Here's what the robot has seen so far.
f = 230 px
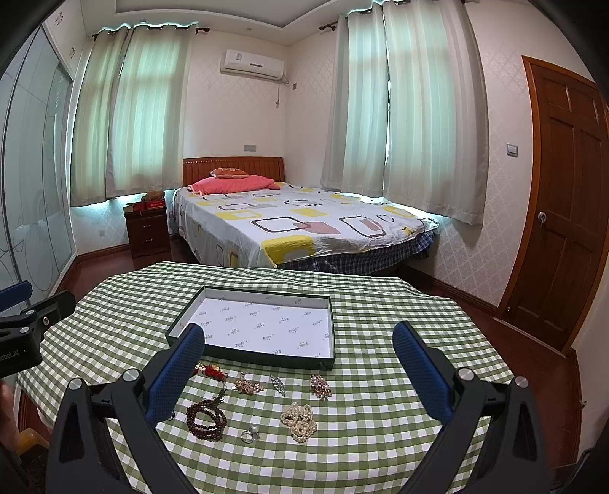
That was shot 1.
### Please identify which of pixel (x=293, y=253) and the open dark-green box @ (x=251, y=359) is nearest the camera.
The open dark-green box @ (x=251, y=359)

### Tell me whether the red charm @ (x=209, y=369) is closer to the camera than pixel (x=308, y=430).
No

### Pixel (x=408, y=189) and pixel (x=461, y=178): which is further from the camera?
Pixel (x=408, y=189)

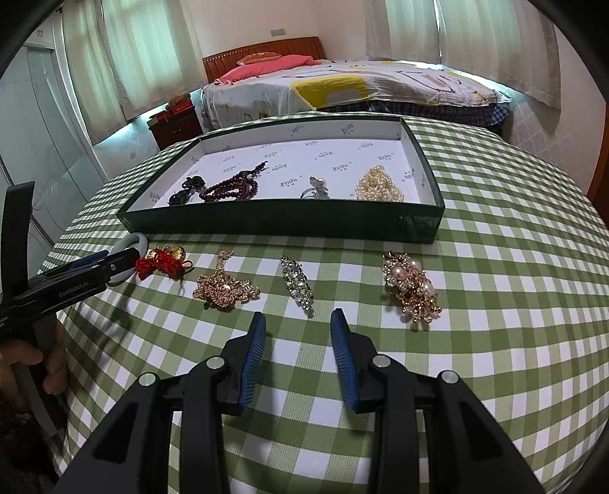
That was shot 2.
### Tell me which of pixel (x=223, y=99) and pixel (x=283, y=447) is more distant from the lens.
Pixel (x=223, y=99)

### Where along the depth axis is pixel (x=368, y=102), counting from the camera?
Roughly 20.0 inches

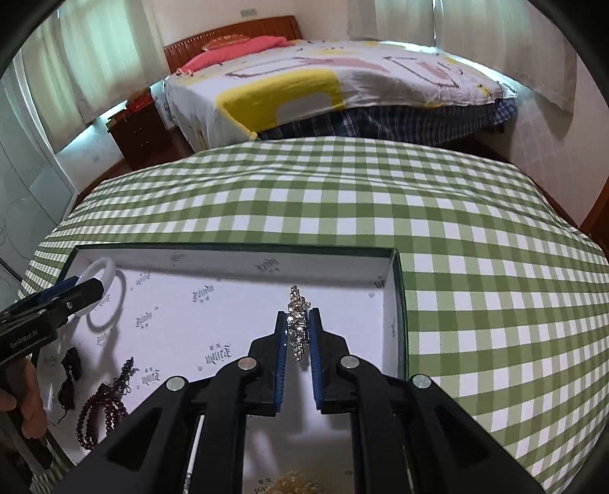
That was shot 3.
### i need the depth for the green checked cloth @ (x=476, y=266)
Roughly 5.4 inches

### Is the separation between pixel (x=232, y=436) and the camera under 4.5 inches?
Yes

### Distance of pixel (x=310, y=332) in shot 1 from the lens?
Roughly 19.1 inches

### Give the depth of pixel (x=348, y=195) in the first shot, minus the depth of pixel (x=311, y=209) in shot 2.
77.1 inches

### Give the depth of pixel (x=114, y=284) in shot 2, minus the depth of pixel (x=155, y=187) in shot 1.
-75.1 inches

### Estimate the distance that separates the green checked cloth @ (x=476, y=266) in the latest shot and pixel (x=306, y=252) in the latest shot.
Roughly 5.1 inches

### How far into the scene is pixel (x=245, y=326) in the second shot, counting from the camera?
Roughly 5.4 inches

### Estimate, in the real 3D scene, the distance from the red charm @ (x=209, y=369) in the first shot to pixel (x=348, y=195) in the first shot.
Roughly 80.2 inches

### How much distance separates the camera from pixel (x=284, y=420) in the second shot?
Roughly 3.8 inches

